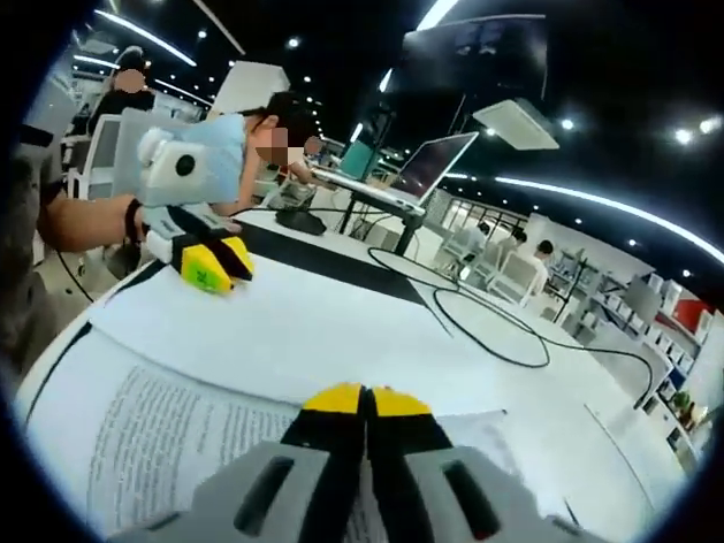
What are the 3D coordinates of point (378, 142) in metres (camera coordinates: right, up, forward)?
(0.112, 0.940, 1.573)

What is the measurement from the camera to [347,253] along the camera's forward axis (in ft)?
1.369

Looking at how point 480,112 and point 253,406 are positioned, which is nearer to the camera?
point 253,406

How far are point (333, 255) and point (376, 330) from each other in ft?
0.594

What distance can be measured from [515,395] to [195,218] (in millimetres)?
379

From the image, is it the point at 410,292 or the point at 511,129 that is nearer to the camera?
the point at 410,292

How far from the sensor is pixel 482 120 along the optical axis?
8.605 feet

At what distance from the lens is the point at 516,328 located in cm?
43.1

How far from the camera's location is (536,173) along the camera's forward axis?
343.6 centimetres

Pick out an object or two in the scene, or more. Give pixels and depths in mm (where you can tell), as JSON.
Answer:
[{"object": "bound document", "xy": [167, 438]}, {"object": "page", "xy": [472, 430], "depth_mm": 131}]

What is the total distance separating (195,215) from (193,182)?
3.8cm

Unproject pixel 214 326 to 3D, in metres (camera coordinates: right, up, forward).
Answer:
(-0.097, -0.036, 0.136)

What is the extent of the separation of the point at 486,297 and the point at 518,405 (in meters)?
0.446

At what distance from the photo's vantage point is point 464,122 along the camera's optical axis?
0.622m

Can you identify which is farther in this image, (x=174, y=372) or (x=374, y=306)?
(x=374, y=306)

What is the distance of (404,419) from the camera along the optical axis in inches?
2.98

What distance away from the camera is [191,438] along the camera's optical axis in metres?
0.062

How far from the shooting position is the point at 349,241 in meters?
0.510
